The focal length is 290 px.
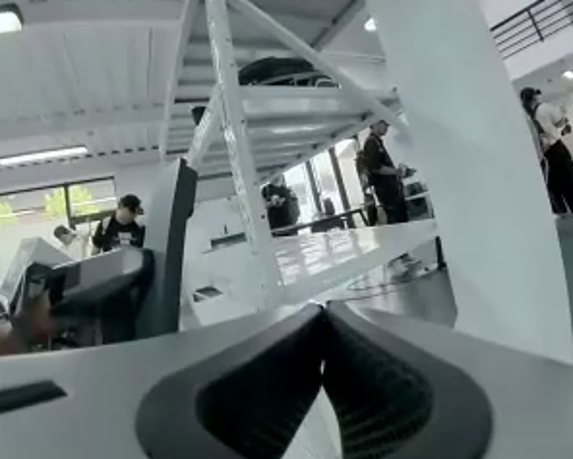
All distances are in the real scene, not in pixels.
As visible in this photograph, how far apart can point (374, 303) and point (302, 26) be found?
2.172m

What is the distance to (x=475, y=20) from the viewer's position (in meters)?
0.522

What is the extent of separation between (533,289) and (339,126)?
85.9 centimetres

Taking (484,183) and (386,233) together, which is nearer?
(484,183)

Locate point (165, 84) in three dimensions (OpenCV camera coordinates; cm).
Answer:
(-146.9, -162.4, 306.6)

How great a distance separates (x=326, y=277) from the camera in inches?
24.05

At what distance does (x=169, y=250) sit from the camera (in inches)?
8.42

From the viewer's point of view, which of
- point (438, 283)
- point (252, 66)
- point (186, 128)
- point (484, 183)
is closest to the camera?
point (484, 183)

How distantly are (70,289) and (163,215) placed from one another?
0.099 meters

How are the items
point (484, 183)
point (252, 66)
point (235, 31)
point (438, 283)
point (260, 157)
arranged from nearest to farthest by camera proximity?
point (484, 183) < point (252, 66) < point (235, 31) < point (260, 157) < point (438, 283)

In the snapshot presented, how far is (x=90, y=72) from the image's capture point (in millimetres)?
2419

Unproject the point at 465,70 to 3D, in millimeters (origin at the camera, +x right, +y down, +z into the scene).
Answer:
(404, -349, 516)

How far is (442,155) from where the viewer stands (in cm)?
62.2

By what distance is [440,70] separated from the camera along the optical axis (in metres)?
0.555

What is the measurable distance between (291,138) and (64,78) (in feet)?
9.249

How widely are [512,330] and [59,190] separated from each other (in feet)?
19.412

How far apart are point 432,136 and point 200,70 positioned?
1.038 meters

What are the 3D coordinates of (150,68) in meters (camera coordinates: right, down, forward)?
(-1.484, -1.594, 2.658)

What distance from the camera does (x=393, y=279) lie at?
2.727 meters

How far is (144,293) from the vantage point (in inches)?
8.89

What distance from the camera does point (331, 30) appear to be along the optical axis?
99.6cm

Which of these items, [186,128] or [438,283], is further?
[438,283]

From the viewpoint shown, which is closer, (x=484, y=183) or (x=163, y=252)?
(x=163, y=252)
